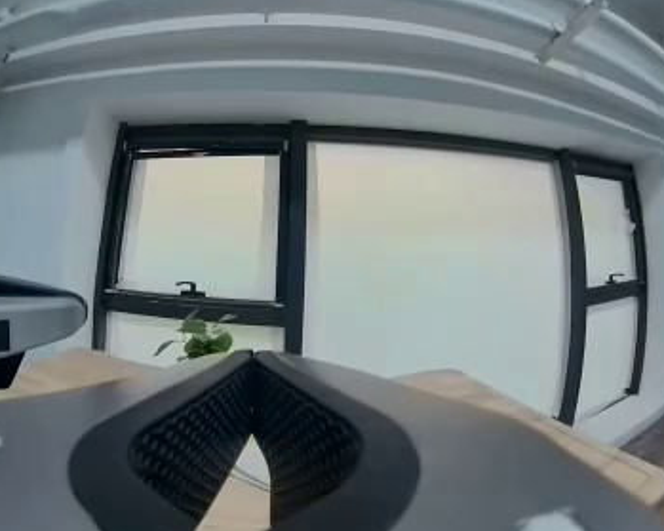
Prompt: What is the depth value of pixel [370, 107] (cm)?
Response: ~111.8 cm

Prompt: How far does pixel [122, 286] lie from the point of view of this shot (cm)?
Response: ~113.0 cm

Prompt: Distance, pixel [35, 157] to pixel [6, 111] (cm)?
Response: ~43.9 cm

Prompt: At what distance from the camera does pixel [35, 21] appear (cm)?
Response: ~46.9 cm

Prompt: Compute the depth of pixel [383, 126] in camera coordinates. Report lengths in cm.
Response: ~130.3 cm

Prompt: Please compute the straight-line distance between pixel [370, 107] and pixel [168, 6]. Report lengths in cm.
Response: ~88.1 cm

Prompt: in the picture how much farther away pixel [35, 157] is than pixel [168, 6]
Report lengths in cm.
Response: ~14.8 cm

